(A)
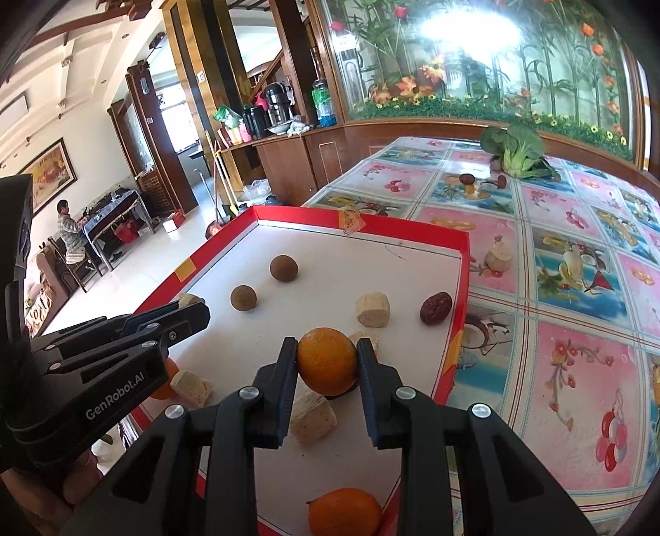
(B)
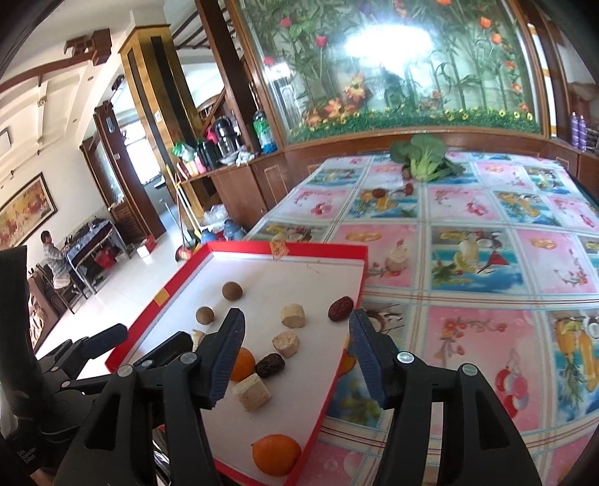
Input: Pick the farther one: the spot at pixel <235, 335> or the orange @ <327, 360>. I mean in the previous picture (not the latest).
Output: spot at pixel <235, 335>
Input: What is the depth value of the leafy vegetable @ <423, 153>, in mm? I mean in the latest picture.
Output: 389
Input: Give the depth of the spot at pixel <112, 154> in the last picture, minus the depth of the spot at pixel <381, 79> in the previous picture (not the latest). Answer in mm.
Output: 1353
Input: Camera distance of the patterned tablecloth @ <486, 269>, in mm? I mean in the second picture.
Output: 199
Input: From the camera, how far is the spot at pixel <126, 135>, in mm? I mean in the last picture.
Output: 3495
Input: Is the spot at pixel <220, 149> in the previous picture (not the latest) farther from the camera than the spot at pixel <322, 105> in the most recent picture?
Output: yes
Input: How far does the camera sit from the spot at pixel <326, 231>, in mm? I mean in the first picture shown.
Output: 279
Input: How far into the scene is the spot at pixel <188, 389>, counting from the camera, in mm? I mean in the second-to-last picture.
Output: 134
